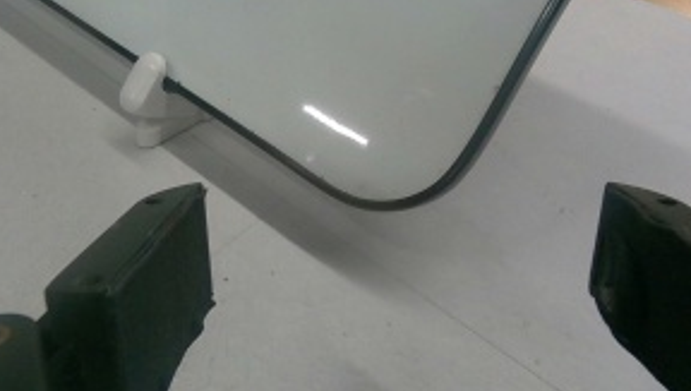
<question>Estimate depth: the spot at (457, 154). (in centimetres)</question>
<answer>14.6</answer>
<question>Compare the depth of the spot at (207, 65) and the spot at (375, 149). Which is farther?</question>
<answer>spot at (207, 65)</answer>
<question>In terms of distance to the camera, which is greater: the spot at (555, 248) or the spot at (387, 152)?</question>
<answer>spot at (555, 248)</answer>
